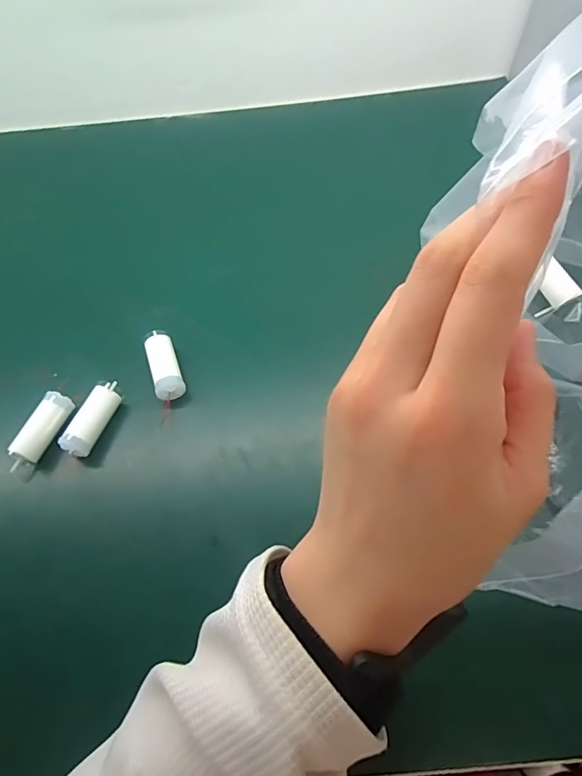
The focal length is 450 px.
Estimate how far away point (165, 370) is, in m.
0.333
